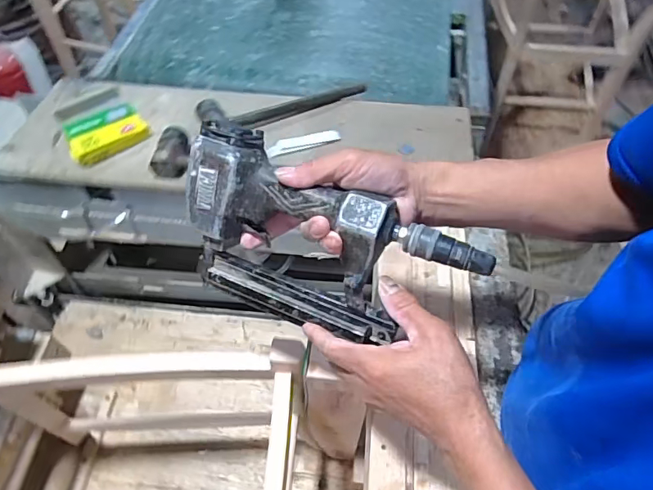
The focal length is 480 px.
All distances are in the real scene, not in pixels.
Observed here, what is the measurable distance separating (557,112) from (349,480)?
5.194 ft

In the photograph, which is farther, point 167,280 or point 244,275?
point 167,280

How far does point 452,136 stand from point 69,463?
95.0 cm

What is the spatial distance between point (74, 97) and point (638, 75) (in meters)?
2.390

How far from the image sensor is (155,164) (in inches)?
31.01

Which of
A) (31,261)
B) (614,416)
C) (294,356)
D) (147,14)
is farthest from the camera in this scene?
(147,14)

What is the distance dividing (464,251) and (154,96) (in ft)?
2.522

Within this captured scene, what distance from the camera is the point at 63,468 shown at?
92.2 centimetres

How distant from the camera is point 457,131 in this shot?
904 millimetres

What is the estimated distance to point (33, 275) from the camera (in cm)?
105.9

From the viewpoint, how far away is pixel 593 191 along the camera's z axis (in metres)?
0.408

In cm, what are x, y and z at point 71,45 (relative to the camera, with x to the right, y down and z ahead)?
(-101.7, -79.9, 193.0)

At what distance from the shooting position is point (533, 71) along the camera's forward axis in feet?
6.485

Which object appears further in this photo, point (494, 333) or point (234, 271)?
point (494, 333)

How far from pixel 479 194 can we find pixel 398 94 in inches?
29.99

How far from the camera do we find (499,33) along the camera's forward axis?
1.824 meters

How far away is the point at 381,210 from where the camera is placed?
0.398 m

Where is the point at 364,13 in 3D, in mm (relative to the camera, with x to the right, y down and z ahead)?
(102, -620, 1285)

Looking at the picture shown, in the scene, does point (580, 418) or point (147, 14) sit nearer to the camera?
point (580, 418)

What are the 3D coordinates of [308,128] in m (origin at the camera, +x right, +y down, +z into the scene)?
(-0.034, -0.215, 0.892)

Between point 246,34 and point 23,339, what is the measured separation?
0.859 m

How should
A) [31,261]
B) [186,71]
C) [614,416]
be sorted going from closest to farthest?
[614,416] < [31,261] < [186,71]

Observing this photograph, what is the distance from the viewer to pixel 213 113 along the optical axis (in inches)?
33.82
